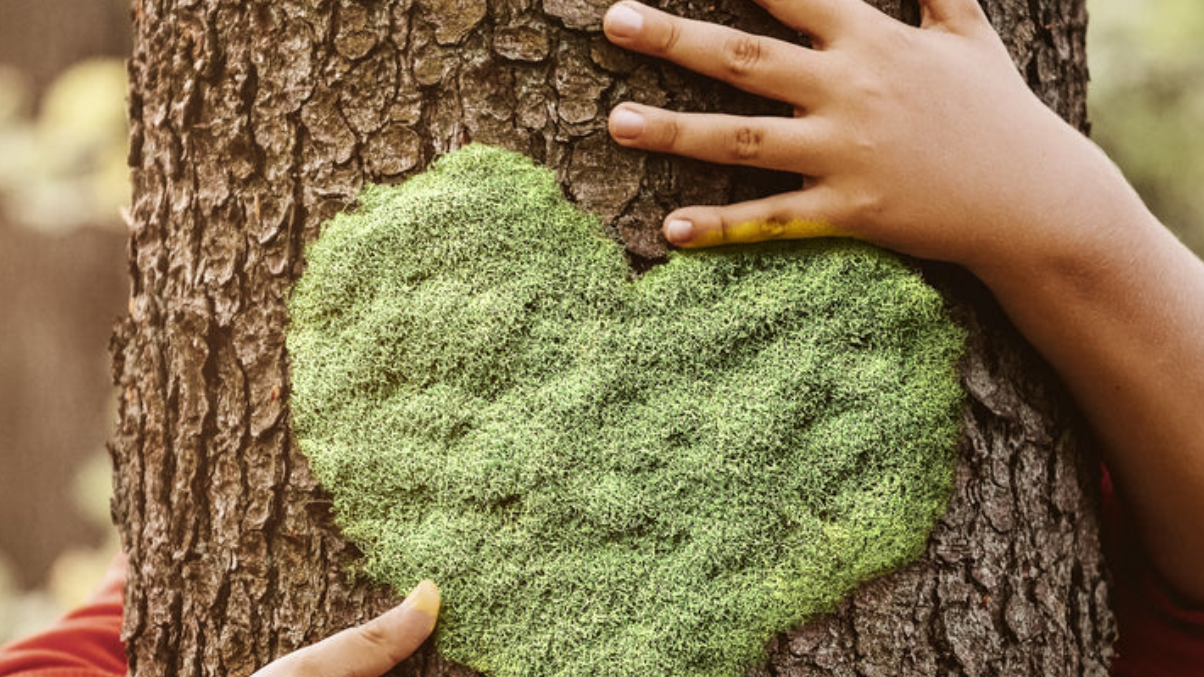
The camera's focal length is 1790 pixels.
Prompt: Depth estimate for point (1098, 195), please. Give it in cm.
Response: About 56.3 centimetres.

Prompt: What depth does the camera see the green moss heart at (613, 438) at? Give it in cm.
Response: About 54.1 centimetres.

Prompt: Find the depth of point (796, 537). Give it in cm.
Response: About 54.2 centimetres.

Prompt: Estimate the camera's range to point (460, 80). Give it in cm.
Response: About 55.5 centimetres.

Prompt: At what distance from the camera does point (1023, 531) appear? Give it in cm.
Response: About 57.6 centimetres.

